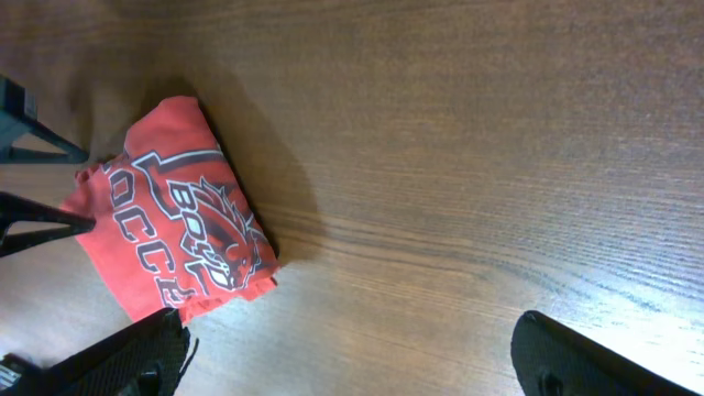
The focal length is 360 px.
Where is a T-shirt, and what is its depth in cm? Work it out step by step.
Pixel: (177, 246)
Edge pixels: (124, 145), (209, 311)
Size in pixels = sqrt((209 - 124)^2 + (311 - 145)^2) = 186 px
Real size ≈ 15.8 cm
Depth = focal length * real size / size in pixels = 360 * 15.8 / 186 = 30.6 cm
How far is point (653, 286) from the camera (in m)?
0.204
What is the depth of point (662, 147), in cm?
18.6
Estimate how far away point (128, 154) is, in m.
0.292
